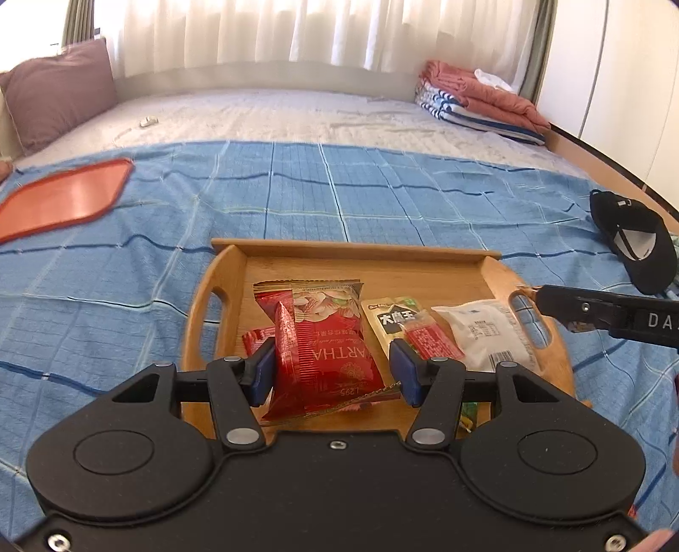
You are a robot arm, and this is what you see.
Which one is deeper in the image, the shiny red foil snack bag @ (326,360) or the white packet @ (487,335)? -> The white packet.
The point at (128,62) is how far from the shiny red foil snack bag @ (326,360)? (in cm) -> 170.2cm.
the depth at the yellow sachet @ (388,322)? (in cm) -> 29.7cm.
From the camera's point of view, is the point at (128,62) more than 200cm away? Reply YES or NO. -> NO.
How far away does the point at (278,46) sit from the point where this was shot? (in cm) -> 116.5cm.
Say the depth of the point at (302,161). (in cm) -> 60.9cm.
